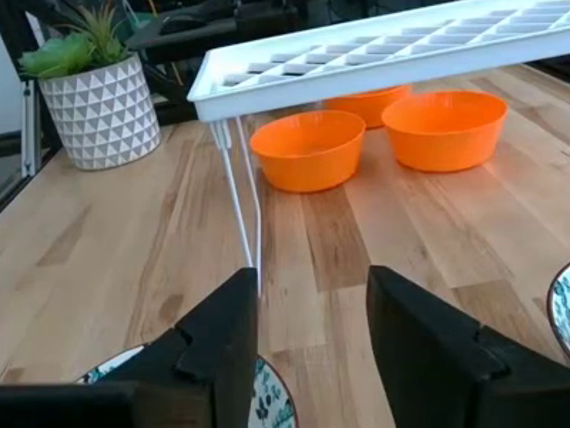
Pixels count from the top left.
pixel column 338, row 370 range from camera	272 mm.
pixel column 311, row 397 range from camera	259 mm.
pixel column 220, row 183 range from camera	516 mm.
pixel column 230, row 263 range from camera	382 mm.
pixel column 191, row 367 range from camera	61 mm.
